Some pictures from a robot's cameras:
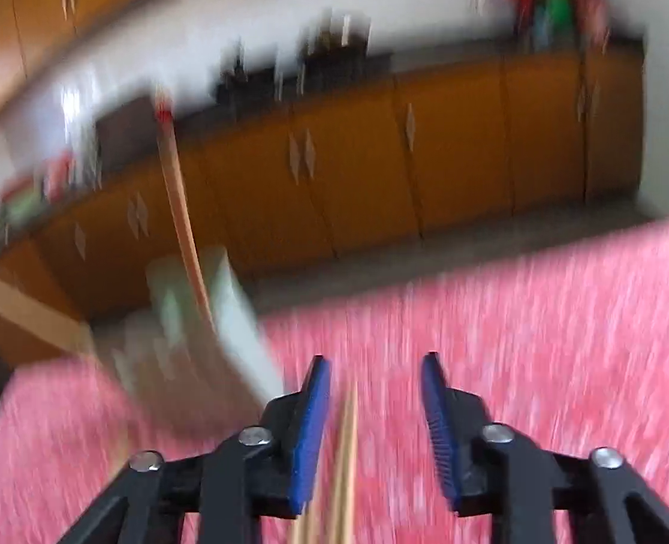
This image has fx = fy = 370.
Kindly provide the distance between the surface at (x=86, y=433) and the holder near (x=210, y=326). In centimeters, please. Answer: About 32.1 centimeters.
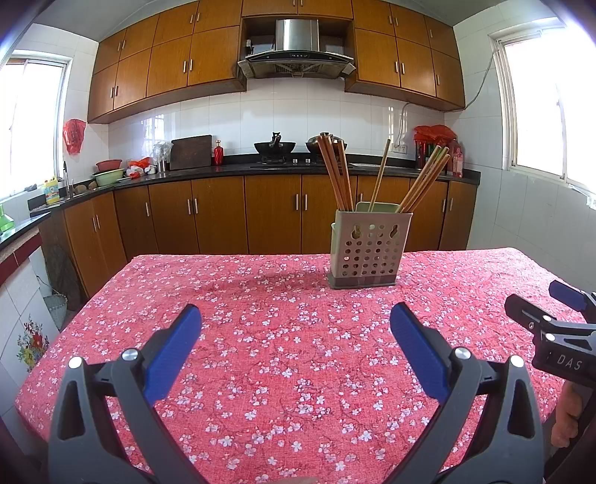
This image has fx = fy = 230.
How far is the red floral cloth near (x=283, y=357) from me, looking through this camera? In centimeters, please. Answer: It's roughly 25.3 centimeters from the lens.
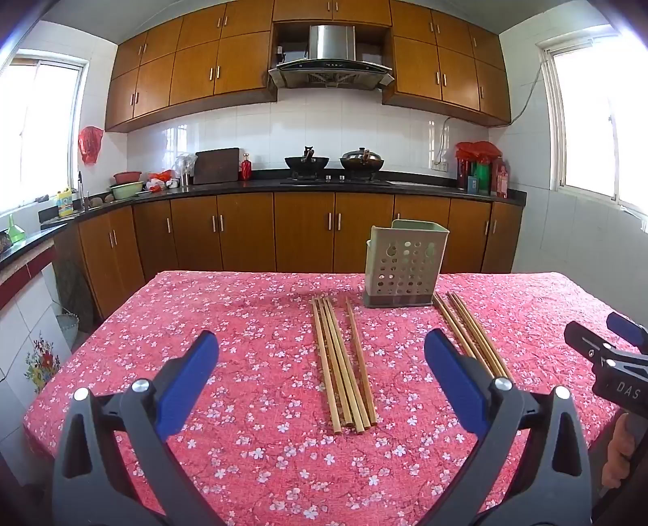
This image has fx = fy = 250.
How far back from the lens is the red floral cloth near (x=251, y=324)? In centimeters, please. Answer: It's about 36.3 centimeters away.
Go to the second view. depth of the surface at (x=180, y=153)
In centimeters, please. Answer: Its depth is about 178.0 centimeters.
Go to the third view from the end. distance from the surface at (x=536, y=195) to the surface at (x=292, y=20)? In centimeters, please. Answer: Estimated: 139.0 centimeters.
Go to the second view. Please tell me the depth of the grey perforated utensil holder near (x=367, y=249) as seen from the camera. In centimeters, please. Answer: I'd say 37.4 centimeters.
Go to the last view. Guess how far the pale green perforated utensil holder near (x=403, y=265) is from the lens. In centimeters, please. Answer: It's about 39.3 centimeters away.
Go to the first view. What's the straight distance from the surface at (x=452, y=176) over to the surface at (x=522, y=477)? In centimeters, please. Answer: Looks like 142.1 centimeters.
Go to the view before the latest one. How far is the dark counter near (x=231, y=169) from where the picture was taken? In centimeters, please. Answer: About 144.8 centimeters.
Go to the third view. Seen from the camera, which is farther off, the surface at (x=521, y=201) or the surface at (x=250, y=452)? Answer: I'd go with the surface at (x=521, y=201).
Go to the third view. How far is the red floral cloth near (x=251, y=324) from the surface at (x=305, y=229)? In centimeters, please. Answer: approx 123.0 centimeters
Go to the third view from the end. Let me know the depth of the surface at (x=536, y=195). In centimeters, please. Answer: About 138.6 centimeters.
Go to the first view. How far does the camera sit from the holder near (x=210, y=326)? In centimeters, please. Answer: Roughly 20.7 centimeters.
